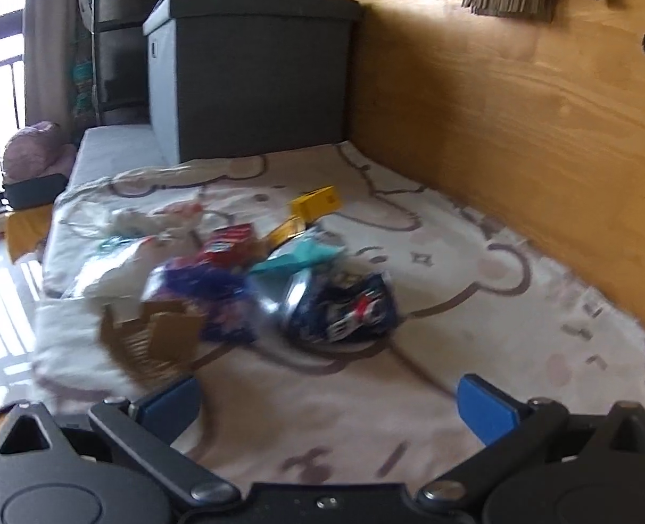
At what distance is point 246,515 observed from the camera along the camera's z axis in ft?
0.161

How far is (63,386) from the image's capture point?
0.896ft

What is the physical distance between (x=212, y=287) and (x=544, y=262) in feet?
1.335

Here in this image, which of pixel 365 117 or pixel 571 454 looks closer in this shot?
pixel 571 454

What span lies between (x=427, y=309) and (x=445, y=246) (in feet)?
0.467

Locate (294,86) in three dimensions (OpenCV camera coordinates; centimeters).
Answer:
(-5.6, -34.2, 71.7)

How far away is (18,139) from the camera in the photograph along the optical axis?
1.141 metres

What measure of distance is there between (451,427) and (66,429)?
27.1 cm

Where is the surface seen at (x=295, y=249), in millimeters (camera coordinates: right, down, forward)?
(-25, -11, 362)

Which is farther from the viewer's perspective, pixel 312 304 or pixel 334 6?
pixel 334 6

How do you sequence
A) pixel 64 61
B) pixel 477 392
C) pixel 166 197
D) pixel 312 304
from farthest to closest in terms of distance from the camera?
pixel 64 61 > pixel 166 197 > pixel 312 304 > pixel 477 392

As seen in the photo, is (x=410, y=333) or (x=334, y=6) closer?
(x=410, y=333)

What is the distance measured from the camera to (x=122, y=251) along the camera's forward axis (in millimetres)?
390

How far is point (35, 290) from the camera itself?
4.145 ft

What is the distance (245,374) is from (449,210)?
1.354ft

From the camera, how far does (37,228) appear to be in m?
1.242

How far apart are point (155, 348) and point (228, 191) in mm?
399

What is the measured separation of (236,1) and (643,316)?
77.3 centimetres

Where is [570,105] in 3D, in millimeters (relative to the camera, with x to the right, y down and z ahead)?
(303, -198, 391)

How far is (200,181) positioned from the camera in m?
0.680

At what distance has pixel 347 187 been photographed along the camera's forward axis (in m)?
0.688

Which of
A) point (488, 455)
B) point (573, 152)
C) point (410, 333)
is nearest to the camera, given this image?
point (488, 455)

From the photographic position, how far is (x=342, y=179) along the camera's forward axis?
0.720 metres
